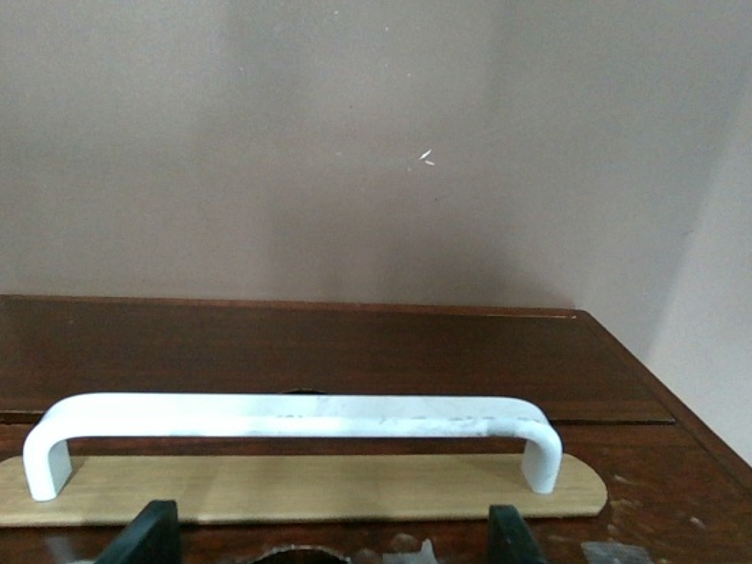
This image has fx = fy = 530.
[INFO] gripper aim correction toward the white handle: Left 66 mm, up 40 mm.
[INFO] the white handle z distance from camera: 150 mm.
